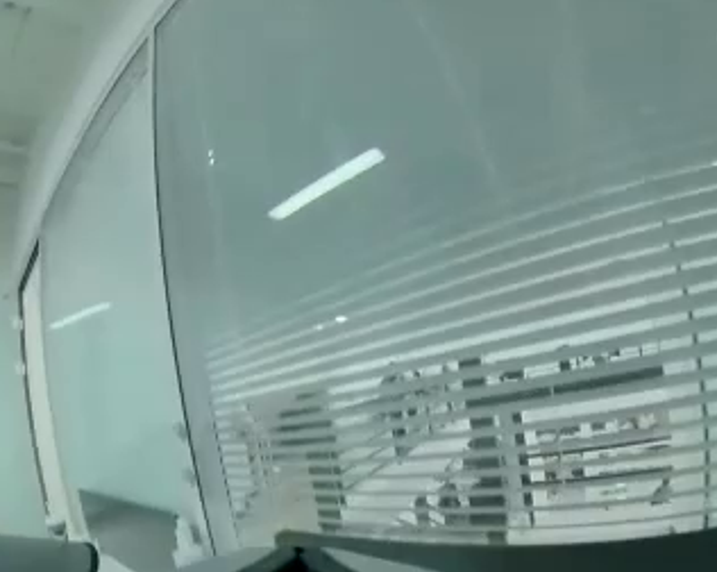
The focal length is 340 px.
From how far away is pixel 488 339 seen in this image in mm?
360

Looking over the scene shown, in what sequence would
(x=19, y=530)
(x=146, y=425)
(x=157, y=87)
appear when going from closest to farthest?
(x=146, y=425)
(x=157, y=87)
(x=19, y=530)

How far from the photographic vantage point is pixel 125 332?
0.740 metres

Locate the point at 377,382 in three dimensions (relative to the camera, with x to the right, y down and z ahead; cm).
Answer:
(2.6, 11.8, 41.6)

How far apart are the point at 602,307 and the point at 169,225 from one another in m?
0.760

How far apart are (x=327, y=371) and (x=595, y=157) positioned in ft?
1.306

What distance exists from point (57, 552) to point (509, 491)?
15.68 inches

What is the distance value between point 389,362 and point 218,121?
1.875 ft

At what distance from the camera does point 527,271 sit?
351 mm

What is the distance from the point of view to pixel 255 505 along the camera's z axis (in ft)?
1.610

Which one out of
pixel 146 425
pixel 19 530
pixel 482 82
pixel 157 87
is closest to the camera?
pixel 482 82

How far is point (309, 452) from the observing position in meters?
0.453

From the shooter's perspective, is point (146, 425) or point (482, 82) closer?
point (482, 82)

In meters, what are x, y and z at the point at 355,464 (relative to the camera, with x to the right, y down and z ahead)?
(0.001, 0.235, 0.416)

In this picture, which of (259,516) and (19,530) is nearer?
(259,516)

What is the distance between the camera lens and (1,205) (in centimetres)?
186.4

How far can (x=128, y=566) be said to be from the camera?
25.65 inches

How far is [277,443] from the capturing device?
48.2cm

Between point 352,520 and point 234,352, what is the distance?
0.329m

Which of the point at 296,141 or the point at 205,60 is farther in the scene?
the point at 205,60

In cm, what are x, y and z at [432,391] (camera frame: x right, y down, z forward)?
(8.7, 11.8, 38.2)

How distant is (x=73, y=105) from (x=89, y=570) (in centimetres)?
192.2

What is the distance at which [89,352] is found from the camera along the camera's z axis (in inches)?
34.37
